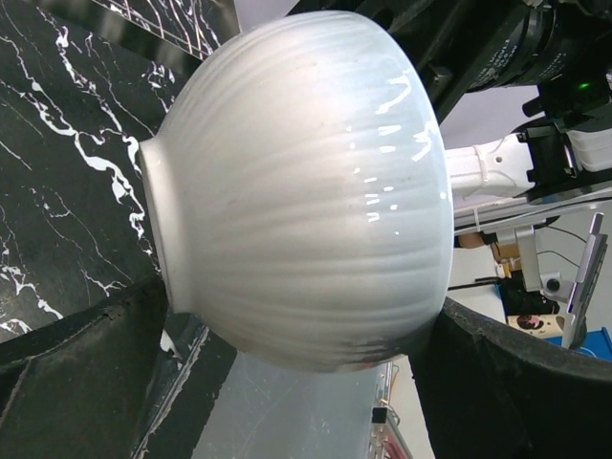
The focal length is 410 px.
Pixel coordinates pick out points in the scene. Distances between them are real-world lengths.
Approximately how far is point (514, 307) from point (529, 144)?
8.724ft

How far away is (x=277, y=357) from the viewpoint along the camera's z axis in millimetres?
111

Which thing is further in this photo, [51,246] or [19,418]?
[51,246]

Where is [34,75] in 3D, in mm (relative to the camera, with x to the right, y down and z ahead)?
(-205, -117, 301)

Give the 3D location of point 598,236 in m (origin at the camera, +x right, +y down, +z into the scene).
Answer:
(0.463, 0.012, 0.671)

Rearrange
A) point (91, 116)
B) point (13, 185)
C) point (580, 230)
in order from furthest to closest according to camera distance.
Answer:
point (580, 230)
point (91, 116)
point (13, 185)

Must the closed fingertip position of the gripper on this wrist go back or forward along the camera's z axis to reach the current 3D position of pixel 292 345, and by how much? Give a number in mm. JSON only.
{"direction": "back", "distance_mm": 43}

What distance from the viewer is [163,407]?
0.340m

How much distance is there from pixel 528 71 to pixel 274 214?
0.614 ft

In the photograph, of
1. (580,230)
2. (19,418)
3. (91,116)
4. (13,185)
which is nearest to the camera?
(19,418)

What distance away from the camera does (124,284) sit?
0.332 meters

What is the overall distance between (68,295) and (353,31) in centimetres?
27.6

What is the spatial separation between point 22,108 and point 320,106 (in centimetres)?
28.9

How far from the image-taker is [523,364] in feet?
0.239

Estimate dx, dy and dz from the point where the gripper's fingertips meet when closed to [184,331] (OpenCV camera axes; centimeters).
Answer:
(-10.6, 7.7, 23.4)

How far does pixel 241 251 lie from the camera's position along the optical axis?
0.324ft

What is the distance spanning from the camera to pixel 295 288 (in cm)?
9.7

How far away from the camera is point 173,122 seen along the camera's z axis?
0.360 feet

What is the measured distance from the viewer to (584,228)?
0.795 m

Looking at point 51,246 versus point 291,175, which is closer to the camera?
point 291,175

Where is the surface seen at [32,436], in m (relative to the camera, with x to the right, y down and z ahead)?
(-0.047, 0.036, 0.068)

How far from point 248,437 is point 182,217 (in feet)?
1.298

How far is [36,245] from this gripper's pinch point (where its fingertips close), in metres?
0.216

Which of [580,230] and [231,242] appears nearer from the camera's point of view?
[231,242]

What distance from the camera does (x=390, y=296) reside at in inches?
3.85

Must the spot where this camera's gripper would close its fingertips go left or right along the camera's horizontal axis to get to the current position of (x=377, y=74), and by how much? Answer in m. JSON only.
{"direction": "right", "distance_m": 0.026}

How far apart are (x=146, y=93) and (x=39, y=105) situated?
12.4 centimetres
